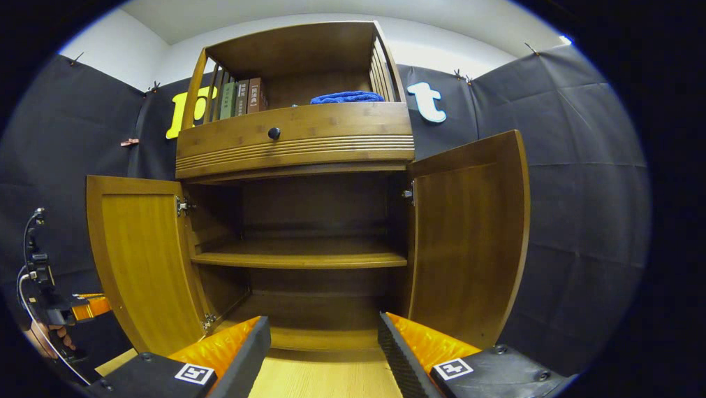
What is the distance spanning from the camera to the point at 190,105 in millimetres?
423

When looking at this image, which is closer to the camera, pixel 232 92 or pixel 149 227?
pixel 149 227

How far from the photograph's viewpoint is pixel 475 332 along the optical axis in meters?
0.203

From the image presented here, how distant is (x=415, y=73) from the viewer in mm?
1011

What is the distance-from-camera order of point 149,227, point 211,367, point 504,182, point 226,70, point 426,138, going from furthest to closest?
point 426,138, point 226,70, point 149,227, point 504,182, point 211,367

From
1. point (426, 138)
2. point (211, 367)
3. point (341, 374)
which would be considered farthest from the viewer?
point (426, 138)

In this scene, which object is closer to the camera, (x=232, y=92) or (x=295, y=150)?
(x=295, y=150)

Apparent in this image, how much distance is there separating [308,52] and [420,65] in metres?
0.729

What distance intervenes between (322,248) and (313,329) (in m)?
0.292

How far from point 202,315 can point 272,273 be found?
362mm

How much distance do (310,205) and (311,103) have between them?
15.97 inches

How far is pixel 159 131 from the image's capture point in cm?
68.0

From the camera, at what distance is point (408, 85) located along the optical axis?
39.21 inches

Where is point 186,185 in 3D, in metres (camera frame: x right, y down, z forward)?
(-0.396, -0.046, 0.431)

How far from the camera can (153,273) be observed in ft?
0.918

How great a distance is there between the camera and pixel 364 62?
0.727 m

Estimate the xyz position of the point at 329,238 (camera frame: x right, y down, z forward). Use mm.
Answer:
(-73, 145, 706)

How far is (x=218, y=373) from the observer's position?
55 millimetres

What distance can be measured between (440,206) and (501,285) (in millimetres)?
166

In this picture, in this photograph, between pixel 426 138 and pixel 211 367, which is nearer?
pixel 211 367

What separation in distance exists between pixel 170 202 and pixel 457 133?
46.81 inches

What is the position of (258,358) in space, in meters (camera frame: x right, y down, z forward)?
(-0.052, 0.106, 0.091)

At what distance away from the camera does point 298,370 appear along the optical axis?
1.335ft
